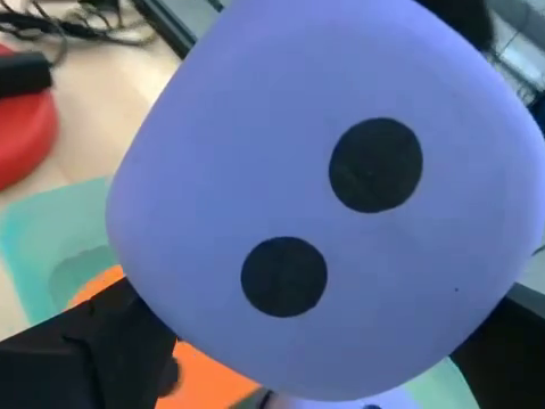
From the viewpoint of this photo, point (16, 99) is 264 mm away.
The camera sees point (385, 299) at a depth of 72 mm.
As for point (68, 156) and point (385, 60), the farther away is point (68, 156).
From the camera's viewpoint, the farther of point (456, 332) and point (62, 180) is point (62, 180).
